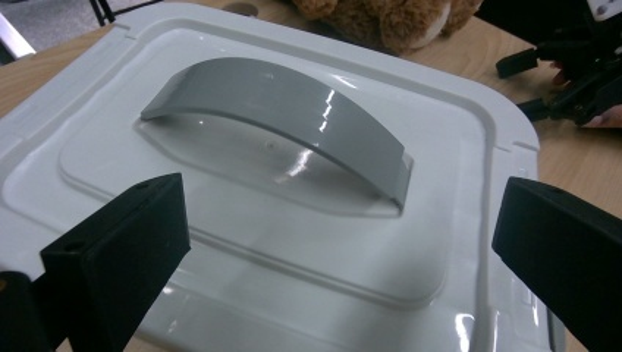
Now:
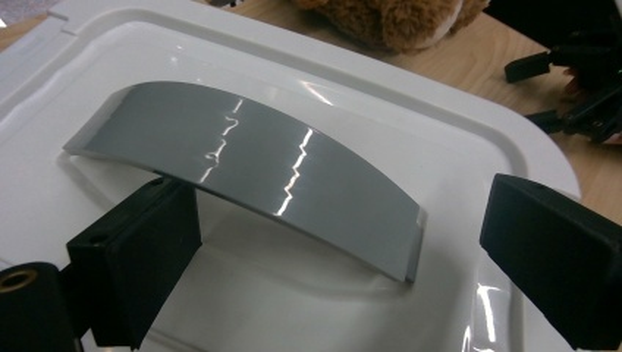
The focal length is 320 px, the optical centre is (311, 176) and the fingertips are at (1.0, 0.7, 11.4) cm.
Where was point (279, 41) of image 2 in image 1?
[294, 38]
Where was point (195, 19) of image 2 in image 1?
[226, 24]
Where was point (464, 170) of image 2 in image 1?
[446, 131]
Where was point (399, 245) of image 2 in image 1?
[391, 176]
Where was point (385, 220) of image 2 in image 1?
[378, 155]
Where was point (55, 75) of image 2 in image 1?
[122, 69]
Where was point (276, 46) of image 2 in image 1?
[291, 42]
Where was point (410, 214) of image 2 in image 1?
[398, 152]
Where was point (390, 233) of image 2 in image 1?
[383, 166]
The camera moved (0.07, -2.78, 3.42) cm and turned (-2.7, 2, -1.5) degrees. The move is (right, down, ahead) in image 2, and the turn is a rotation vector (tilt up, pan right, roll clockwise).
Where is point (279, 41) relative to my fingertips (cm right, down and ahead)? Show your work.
Same point in image 1: (294, 38)
Lens distortion: small
With the camera's turn undone = (294, 38) rotated by (2.7, -2, 1.5) degrees = (286, 19)
Shift in y = 19 - 41 = -22 px
Pixels from centre = 19 - 176 = -157 px
Depth = (focal length * move down - pixels from centre * move ahead) / shift = (320 * (-2.78) - (-157) * 3.42) / (-22) = (-889.6 - (-536.94)) / (-22) = -352.66 / (-22) = 16.0 cm
Right of the camera = (x - centre x) * depth / focal length = (279 - 311) * 16.0 / 320 = -1.6 cm
Down from the camera = (y - centre y) * depth / focal length = (41 - 176) * 16.0 / 320 = -6.8 cm
From the fingertips = (right, down, depth) - fingertips = (-1.6, -6.8, 16.0) - (1.0, 0.7, 11.4) = (-2.6, -7.5, 4.6) cm
If I closed now, would that point be between the fingertips? no
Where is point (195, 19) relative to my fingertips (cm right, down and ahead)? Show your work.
Same point in image 1: (226, 24)
Lens distortion: small
With the camera's turn undone = (226, 24) rotated by (2.7, -2, 1.5) degrees = (216, 1)
Shift in x = 216 - 195 = 21 px
Pixels from centre = 216 - 311 = -95 px
Depth = (focal length * move right - pixels from centre * move ahead) / shift = (320 * 0.07 - (-95) * 3.42) / 21 = (22.4 - (-324.9)) / 21 = 347.3 / 21 = 16.5 cm
Right of the camera = (x - centre x) * depth / focal length = (195 - 311) * 16.5 / 320 = -6.0 cm
Down from the camera = (y - centre y) * depth / focal length = (19 - 176) * 16.5 / 320 = -8.1 cm
From the fingertips = (right, down, depth) - fingertips = (-6.0, -8.1, 16.5) - (1.0, 0.7, 11.4) = (-7.0, -8.8, 5.1) cm
If I closed now, would that point be between the fingertips? no
